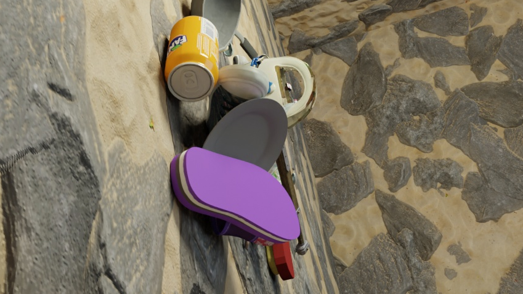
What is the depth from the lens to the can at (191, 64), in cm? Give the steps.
Edge pixels: (192, 15), (190, 102)
Physical span across the view ≈ 13.2 cm
Apparent span = √((192 − 190)² + (102 − 15)²) = 87 px
Focal length ≈ 570 px
Depth = focal length × physical span / apparent span = 570 × 13.2 / 87 = 86.5 cm
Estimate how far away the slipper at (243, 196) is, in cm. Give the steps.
Edge pixels: (170, 178), (298, 218)
Physical span across the view ≈ 19.6 cm
Apparent span = √((298 − 170)² + (218 − 178)²) = 134 px
Depth = focal length × physical span / apparent span = 570 × 19.6 / 134 = 83.4 cm
